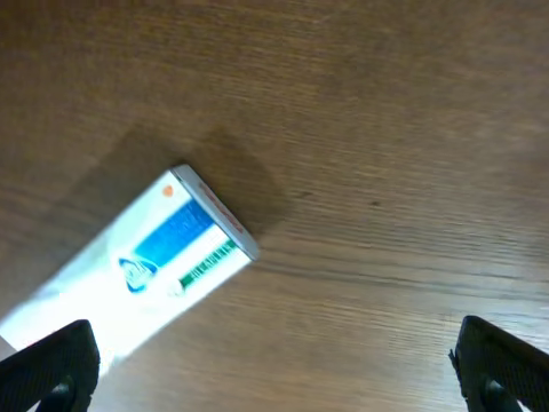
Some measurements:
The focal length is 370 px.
(1) How far back from the lens is the point at (233,318)?
Solution: Around 19.7 cm
(2) At what distance from the camera does the point at (13,277) appear?
Solution: Around 19.6 cm
(3) How far away does the point at (452,248) sit from the point where this was shot?
Solution: Around 18.2 cm
(4) From where this photo was taken, how far away is the point at (504,367)?
Solution: Around 7.4 cm
(5) How far do you reckon the point at (13,277) is from the point at (460,165)?
Solution: Around 23.3 cm
(6) What's the depth of the point at (367,355) in this frame?
Solution: Around 19.9 cm
